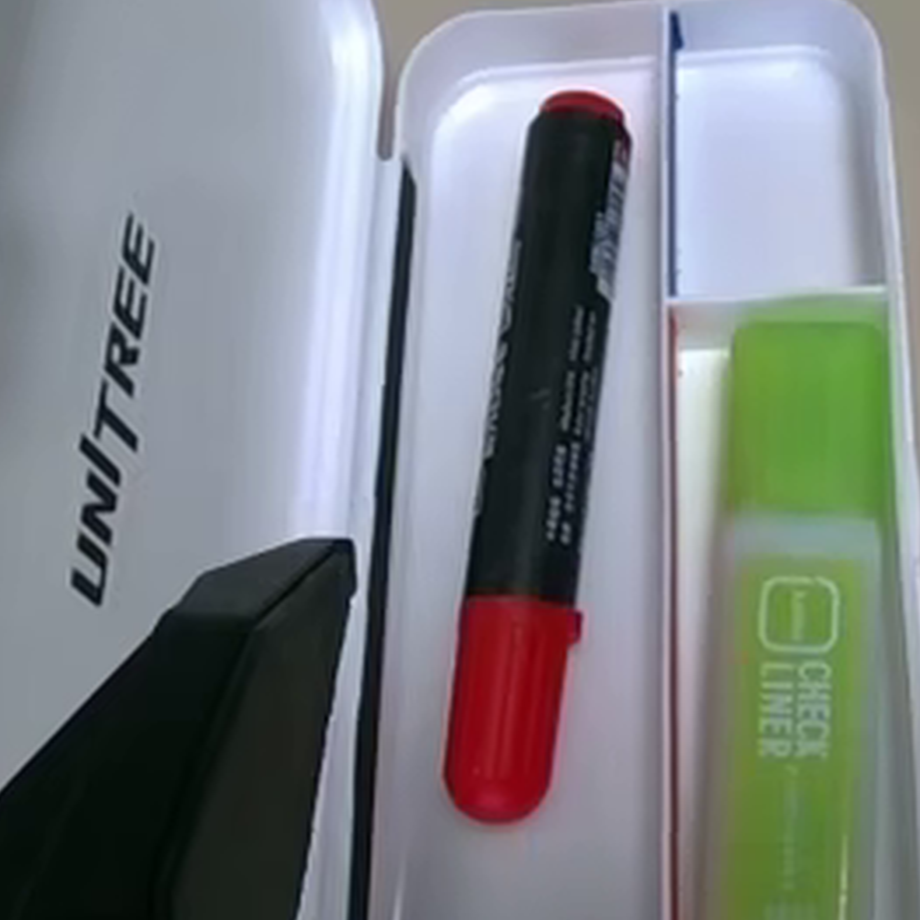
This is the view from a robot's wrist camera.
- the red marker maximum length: 12 cm
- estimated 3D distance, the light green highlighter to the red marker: 5 cm
